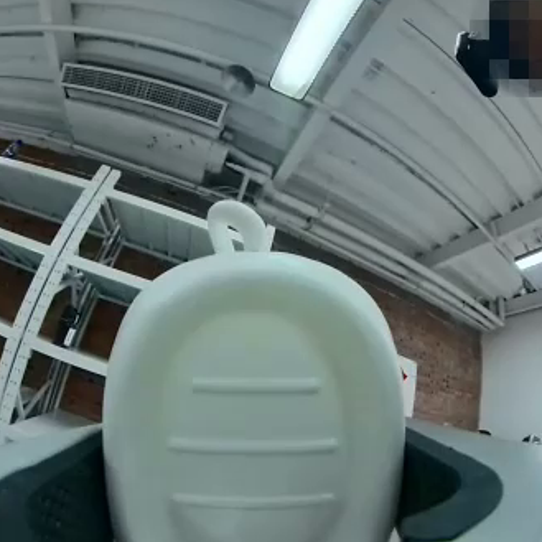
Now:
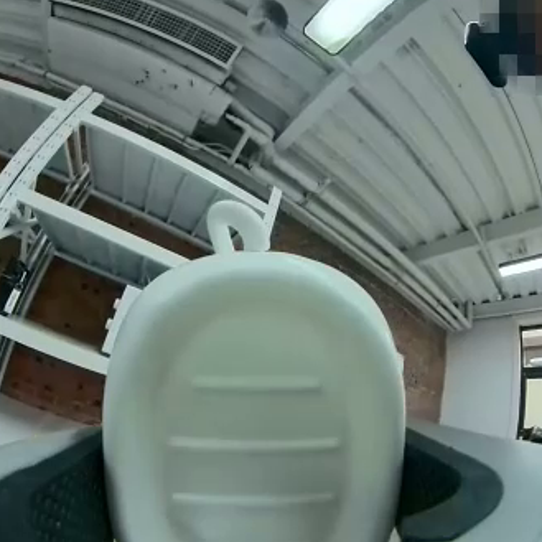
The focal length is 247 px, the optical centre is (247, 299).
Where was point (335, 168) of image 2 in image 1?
[336, 191]
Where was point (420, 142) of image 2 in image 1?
[409, 153]
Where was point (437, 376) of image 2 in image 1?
[473, 378]
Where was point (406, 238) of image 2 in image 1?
[419, 244]
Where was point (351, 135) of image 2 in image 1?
[343, 159]
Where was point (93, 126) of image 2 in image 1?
[116, 199]
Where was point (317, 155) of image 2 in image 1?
[317, 181]
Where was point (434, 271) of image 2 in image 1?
[455, 272]
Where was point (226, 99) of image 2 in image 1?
[224, 149]
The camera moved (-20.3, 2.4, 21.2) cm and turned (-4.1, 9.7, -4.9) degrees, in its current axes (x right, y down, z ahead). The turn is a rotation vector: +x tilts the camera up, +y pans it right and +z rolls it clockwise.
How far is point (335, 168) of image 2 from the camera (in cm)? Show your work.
In image 1: (336, 191)
Lens distortion: too large to triangulate
Depth by eye ≈ 185.2 cm
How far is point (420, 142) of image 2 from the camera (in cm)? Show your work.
In image 1: (409, 153)
Lens distortion: too large to triangulate
Depth by eye ≈ 135.6 cm
